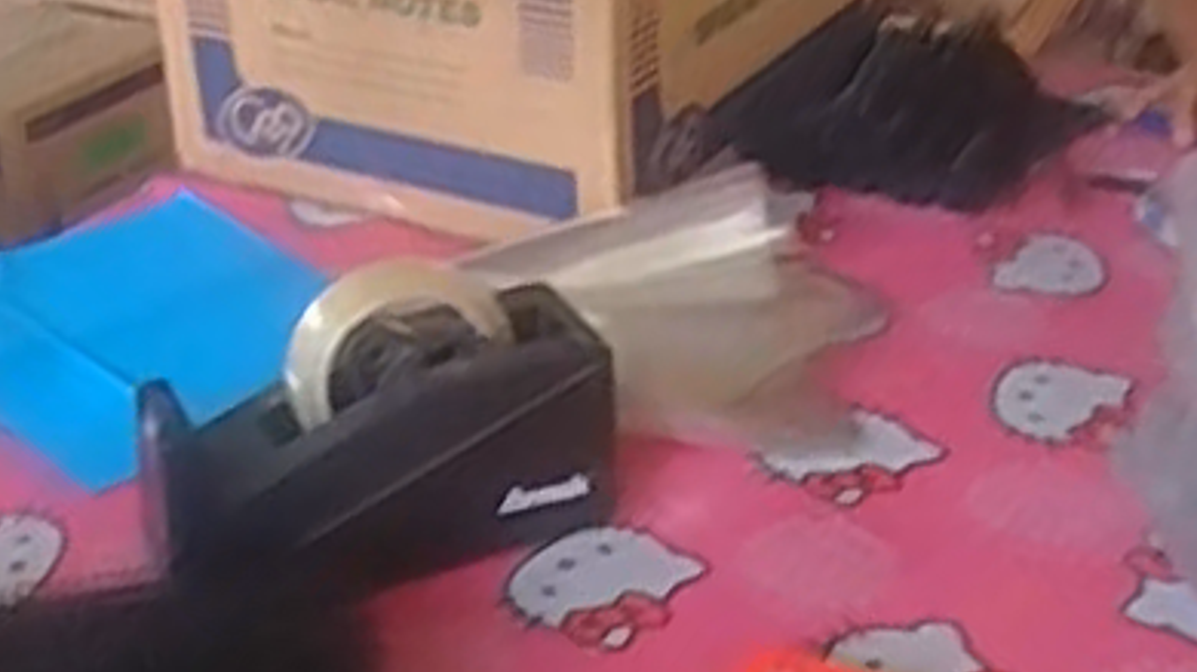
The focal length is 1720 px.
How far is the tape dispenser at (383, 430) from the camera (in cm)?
74.0
